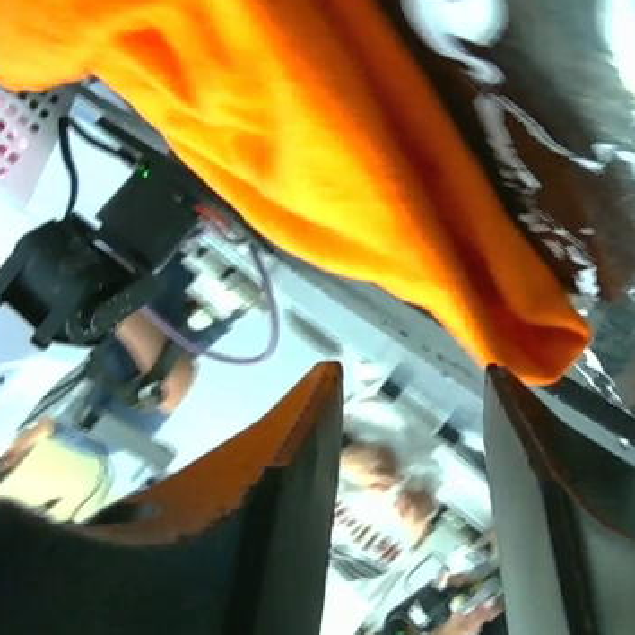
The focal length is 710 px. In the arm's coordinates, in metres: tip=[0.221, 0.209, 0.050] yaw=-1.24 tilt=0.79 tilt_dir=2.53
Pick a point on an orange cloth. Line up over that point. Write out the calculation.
Orange cloth: pixel (296, 128)
Going straight down, the gripper lands at: (474, 299)
Error right in the image ~ -0.041 m
Error up in the image ~ 0.033 m
Image right, in the arm's axes = (cos(yaw), sin(yaw)) = (cos(-1.24), sin(-1.24)) = (0.325, -0.946)
Image up, in the arm's axes = (-sin(yaw), cos(yaw)) = (0.946, 0.325)
Move = error right * image right + error up * image up = -0.041 * (0.325, -0.946) + 0.033 * (0.946, 0.325) = (0.018, 0.050) m
Target = tip + move = (0.221, 0.209) + (0.018, 0.050) = (0.239, 0.259) m
Length of the move = sqrt(0.018**2 + 0.050**2) = 0.053 m
Lined up before the move (within 0.02 m)? 0.053 >= 0.02, so no
